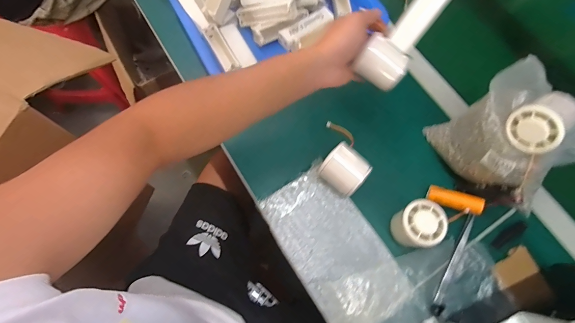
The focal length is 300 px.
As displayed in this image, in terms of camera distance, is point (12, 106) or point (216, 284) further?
point (216, 284)

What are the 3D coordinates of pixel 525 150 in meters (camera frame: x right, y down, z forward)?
(0.291, -0.014, 0.356)

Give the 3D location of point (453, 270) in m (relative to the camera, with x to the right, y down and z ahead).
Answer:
(0.237, 0.156, 0.417)

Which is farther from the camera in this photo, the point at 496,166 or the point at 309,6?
the point at 309,6

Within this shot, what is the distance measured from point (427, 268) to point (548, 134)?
22.3cm

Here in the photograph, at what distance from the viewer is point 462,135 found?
1.387ft

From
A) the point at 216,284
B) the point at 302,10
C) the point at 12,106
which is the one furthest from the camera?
the point at 216,284

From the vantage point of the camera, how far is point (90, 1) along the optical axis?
0.926m

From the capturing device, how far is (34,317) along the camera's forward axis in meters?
0.179

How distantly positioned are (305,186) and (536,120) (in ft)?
0.976

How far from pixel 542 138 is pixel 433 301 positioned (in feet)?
0.812

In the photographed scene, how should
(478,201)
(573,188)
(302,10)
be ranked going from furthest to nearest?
(573,188) → (302,10) → (478,201)

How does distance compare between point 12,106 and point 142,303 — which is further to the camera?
point 12,106

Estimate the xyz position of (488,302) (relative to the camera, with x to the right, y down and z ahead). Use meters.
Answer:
(0.274, 0.192, 0.396)

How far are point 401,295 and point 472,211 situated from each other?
155 mm

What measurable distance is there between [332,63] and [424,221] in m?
0.233

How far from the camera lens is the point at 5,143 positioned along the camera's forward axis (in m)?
0.368

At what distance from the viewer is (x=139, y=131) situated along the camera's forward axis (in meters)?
0.320

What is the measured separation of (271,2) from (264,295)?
60.3 centimetres

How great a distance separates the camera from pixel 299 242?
42.7 centimetres

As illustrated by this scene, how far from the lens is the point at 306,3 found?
532 mm

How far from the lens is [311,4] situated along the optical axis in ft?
1.754

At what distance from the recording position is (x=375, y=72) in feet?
1.267
